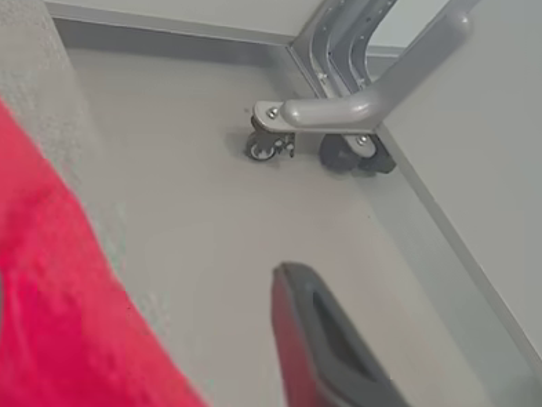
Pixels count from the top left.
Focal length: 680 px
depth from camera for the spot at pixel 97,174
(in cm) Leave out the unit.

24.9

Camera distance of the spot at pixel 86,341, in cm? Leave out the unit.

18.7

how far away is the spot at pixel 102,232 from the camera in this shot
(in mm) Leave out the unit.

232

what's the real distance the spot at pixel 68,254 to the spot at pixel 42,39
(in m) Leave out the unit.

0.122

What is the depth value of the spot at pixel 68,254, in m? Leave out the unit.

0.204

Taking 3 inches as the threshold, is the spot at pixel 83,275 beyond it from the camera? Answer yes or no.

yes

